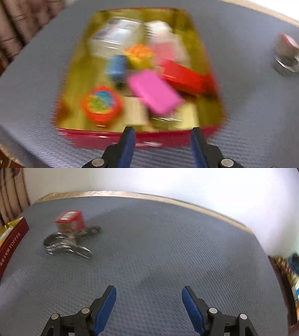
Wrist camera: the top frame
How far would I have to move to get from the orange round tape measure at <101, 105> to the pink block at <154, 93> in a straight line? Answer: 66 millimeters.
More than 18 millimeters wide: is that true of the pink block at <154, 93>? Answer: Yes.
